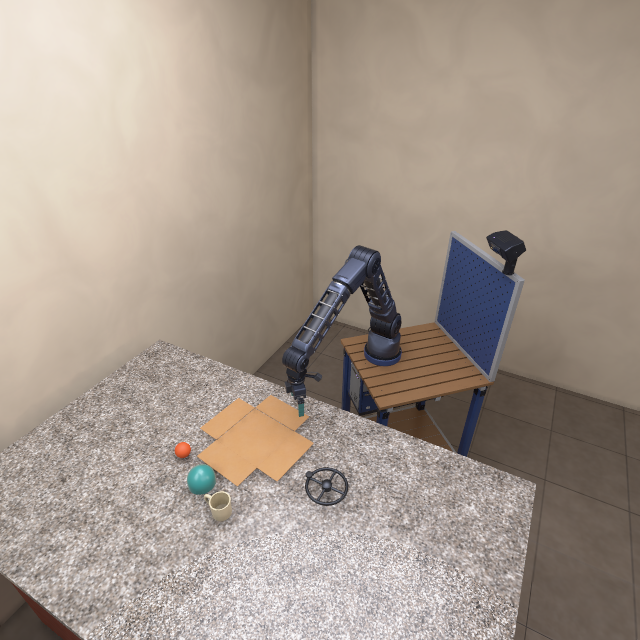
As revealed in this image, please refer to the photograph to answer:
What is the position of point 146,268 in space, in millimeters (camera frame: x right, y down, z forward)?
(-884, -262, 2229)

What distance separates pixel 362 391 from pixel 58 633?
1.779 metres

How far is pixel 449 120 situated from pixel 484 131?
0.765 ft

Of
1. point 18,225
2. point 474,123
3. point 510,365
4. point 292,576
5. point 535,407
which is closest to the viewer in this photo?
point 292,576

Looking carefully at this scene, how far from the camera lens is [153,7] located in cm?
187.7

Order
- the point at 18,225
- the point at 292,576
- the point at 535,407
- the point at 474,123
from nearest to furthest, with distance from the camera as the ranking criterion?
the point at 292,576 → the point at 18,225 → the point at 474,123 → the point at 535,407

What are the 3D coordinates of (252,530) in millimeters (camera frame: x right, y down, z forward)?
(-222, 691, 1436)

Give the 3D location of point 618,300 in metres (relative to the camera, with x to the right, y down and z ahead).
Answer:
(1.960, -0.128, 2.872)

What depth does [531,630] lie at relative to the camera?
2.021 m

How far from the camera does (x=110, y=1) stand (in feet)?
5.604

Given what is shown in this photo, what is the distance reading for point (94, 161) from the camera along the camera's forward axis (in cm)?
182.6

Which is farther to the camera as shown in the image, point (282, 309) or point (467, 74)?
point (282, 309)

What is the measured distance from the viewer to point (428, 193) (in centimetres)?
311.7

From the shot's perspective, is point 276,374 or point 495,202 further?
point 276,374

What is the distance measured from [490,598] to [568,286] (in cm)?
233.0

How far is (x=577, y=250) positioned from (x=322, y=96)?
2.036 metres

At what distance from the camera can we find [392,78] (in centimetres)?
285.6

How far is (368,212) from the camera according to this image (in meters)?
3.413

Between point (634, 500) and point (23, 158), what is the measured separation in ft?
11.489

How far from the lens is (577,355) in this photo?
3186 millimetres

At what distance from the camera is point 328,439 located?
1.752m

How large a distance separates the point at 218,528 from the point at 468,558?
80.3 cm

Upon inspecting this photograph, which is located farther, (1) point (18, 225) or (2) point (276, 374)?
(2) point (276, 374)
